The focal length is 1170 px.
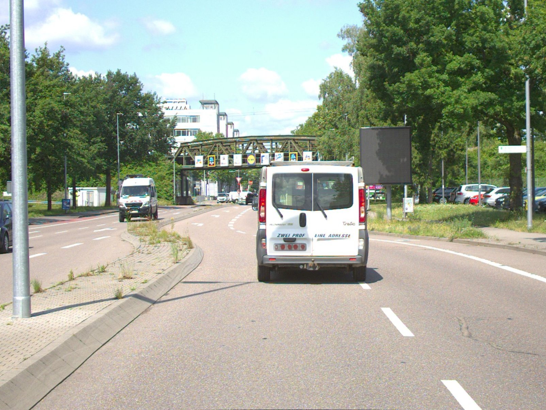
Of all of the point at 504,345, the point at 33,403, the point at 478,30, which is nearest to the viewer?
the point at 33,403

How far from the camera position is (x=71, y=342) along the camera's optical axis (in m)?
10.5

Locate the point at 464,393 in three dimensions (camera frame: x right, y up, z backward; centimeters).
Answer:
(147, -144, -900)

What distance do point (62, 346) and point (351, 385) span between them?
2604 mm

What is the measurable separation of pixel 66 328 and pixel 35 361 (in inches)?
91.5

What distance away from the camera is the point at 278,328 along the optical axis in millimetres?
13300

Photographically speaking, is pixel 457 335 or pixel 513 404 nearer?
pixel 513 404

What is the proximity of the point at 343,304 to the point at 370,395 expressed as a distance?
7021mm

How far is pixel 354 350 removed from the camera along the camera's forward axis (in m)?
11.3

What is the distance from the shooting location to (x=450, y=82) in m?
47.7

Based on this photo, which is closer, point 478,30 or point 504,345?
point 504,345

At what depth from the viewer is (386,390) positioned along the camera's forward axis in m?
9.04

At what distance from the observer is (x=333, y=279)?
2074 centimetres

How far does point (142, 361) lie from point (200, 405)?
221cm

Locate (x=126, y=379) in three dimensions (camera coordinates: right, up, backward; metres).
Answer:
(-1.20, -1.42, -9.62)

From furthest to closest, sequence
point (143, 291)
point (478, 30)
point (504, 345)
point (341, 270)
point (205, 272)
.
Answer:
1. point (478, 30)
2. point (205, 272)
3. point (341, 270)
4. point (143, 291)
5. point (504, 345)

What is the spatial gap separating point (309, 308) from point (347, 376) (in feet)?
18.4

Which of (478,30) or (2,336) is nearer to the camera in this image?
(2,336)

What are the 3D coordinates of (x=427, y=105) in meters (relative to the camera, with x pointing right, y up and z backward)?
(7.00, 4.47, -52.99)

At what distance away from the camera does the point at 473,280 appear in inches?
819

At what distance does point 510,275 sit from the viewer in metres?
21.8

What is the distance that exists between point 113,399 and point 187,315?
5943 millimetres

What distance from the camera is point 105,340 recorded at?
37.2 feet
